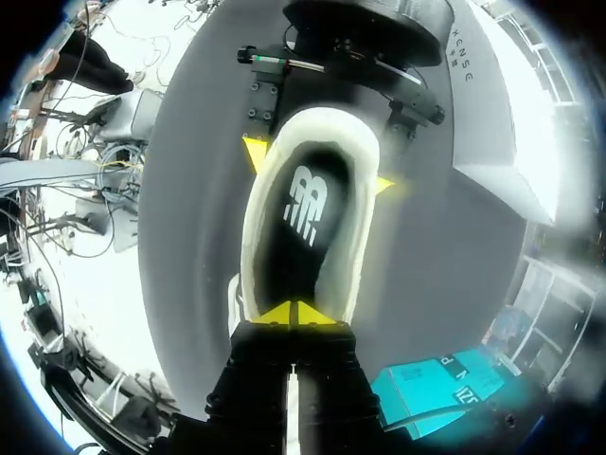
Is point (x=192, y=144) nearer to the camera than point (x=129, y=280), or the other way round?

Point (x=192, y=144).

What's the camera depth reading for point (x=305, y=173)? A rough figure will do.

15 cm.

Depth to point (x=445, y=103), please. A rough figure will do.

17 cm.

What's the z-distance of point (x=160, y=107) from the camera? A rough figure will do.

17 cm.

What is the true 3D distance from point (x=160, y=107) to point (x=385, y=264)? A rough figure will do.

33 cm.

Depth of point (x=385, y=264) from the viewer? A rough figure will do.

21 cm.

